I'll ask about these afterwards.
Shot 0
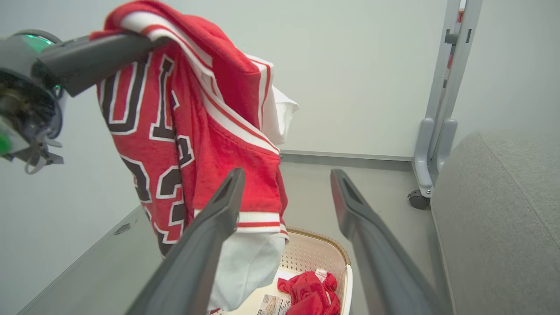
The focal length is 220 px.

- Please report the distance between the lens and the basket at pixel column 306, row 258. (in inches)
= 20.3
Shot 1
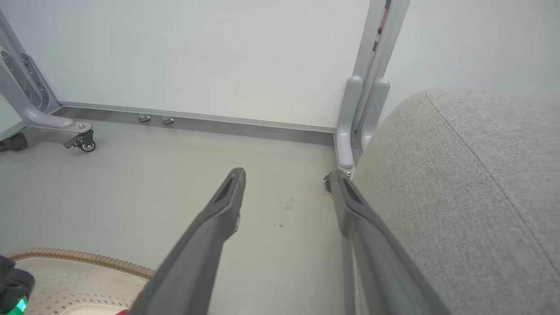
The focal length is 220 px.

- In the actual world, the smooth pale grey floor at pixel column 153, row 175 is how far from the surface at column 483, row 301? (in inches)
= 25.2
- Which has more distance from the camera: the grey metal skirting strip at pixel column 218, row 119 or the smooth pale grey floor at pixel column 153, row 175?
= grey metal skirting strip
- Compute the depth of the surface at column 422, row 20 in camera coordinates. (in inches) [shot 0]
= 22.8
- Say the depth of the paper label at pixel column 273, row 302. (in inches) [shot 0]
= 19.7
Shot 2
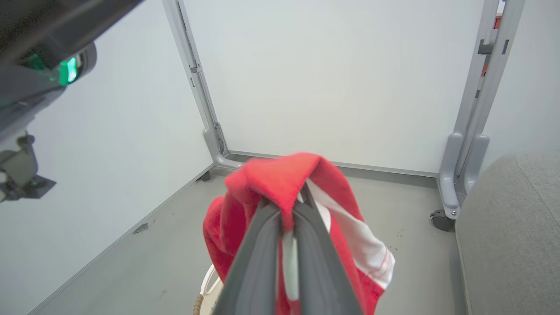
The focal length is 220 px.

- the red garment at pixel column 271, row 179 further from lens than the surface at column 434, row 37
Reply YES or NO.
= NO
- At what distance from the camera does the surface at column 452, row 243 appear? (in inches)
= 22.9
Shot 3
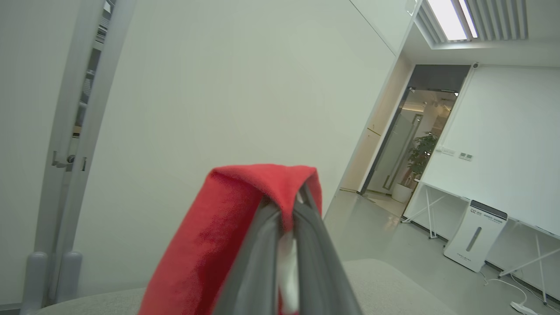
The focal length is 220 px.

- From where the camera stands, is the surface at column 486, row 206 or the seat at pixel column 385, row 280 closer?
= seat at pixel column 385, row 280
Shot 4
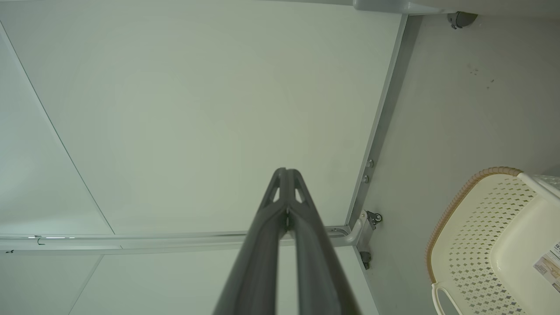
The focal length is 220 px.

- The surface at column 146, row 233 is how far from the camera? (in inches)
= 40.9
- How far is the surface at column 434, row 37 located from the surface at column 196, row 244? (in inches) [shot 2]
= 37.4
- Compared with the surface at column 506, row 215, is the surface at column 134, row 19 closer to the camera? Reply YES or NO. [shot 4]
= NO
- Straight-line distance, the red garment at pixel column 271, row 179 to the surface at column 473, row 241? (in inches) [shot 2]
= 19.8
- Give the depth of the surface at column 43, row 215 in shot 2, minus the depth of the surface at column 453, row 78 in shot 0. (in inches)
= -4.4
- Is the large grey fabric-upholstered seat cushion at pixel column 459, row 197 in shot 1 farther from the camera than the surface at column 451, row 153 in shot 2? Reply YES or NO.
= NO
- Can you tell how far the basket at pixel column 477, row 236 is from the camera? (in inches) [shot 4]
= 16.0
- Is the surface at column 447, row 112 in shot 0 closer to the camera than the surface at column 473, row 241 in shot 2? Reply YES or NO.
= NO
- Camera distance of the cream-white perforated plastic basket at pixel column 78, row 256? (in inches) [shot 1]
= 10.1
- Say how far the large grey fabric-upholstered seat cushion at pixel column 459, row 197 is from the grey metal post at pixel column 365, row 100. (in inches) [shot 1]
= 17.7
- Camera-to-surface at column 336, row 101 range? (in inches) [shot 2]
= 29.9
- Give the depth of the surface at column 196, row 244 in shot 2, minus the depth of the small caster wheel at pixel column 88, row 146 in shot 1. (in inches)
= 4.5
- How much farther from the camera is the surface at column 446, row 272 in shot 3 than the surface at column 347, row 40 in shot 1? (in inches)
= 61.5
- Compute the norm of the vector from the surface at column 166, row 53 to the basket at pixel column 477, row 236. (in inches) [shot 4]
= 35.5
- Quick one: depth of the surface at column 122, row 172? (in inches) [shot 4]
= 33.3
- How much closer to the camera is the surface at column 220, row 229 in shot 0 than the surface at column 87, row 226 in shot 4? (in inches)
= 35.0
